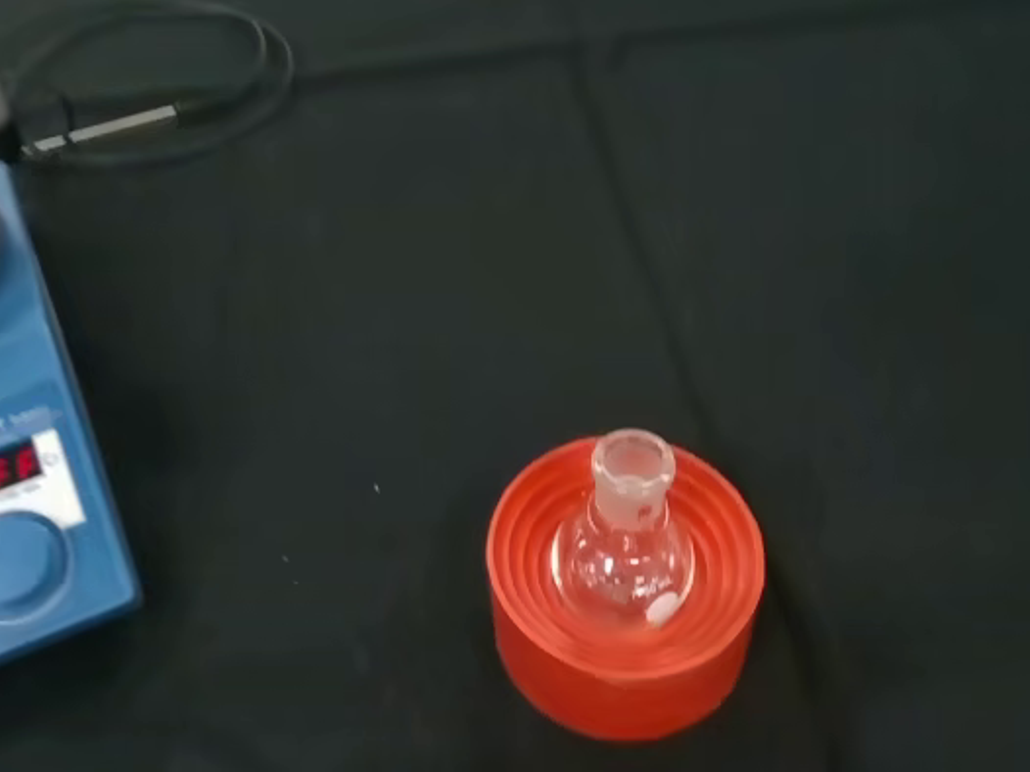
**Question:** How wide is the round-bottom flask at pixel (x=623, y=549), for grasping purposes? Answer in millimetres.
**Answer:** 41

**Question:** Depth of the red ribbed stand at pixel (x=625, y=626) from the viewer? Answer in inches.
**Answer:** 16.0

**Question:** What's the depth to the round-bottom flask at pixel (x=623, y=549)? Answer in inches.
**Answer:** 15.8

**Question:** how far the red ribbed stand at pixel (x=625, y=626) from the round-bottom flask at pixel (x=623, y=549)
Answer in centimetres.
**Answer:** 2.7

